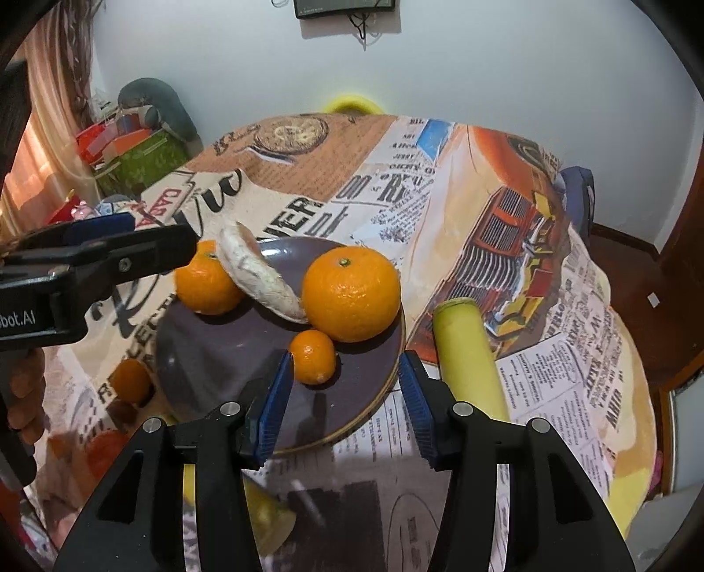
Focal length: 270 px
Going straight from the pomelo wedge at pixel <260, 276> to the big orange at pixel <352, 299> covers 6.3 cm.
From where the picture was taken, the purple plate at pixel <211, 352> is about 19.1 cm away.
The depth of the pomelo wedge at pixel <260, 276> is 17.2 cm.
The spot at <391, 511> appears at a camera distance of 11.8 cm.
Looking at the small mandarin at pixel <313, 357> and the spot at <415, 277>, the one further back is the spot at <415, 277>.
